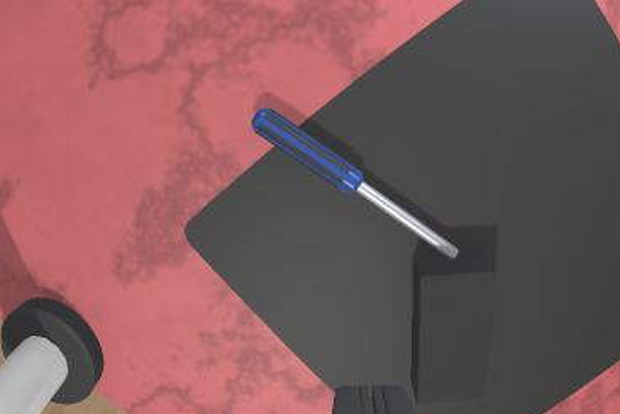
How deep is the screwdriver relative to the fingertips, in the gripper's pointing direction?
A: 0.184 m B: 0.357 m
A
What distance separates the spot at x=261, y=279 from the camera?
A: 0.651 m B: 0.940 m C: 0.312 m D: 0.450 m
C
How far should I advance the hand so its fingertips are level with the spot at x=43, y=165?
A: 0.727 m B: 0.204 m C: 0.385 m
B
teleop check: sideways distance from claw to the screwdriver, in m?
0.003 m left
